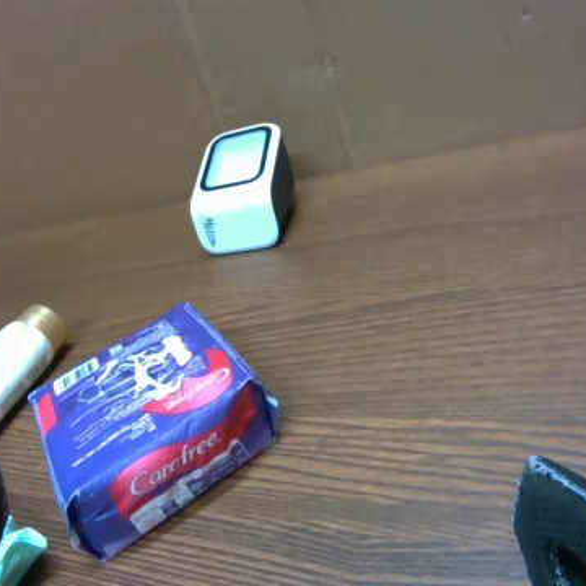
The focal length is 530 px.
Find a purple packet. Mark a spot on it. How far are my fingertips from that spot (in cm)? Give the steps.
Where the fingertips would meet: at (256, 484), depth ~ 9.5 cm
Purple packet: at (158, 415), depth ~ 29.5 cm
Forward = object depth - fingertip depth = 29.5 - 9.5 = 20.0 cm
Right of the fingertips ~ -5.5 cm
Down from the fingertips ~ 3.5 cm
Distance = sqrt(forward**2 + right**2 + down**2) = sqrt(20.0**2 + (-5.5)**2 + 3.5**2) = 21.0 cm
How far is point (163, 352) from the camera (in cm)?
33.6
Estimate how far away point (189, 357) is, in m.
0.32
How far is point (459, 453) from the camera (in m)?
0.28
